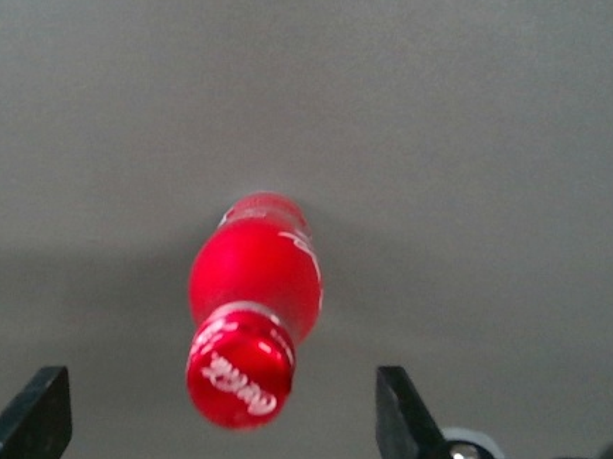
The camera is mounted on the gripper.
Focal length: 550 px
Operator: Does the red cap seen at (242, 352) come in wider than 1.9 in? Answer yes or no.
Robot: No.
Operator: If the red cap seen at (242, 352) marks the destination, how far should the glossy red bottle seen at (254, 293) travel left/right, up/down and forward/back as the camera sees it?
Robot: Left 0.1 in; down 0.4 in; back 0.9 in.
